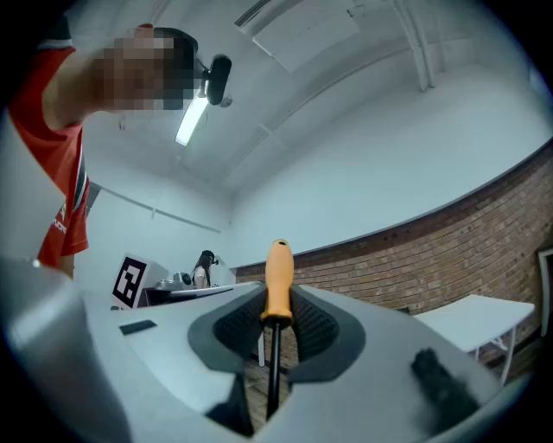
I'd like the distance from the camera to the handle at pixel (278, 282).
Around 0.10m

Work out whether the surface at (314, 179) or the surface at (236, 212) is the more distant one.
The surface at (236, 212)

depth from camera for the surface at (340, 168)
Around 1.31m

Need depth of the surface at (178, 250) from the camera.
Around 1.79m

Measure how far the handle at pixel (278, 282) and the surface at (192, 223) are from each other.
Around 2.55m

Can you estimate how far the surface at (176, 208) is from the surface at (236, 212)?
Around 1.17m

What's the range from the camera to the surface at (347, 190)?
Around 1.18m

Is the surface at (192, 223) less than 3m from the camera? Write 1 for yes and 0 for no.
1

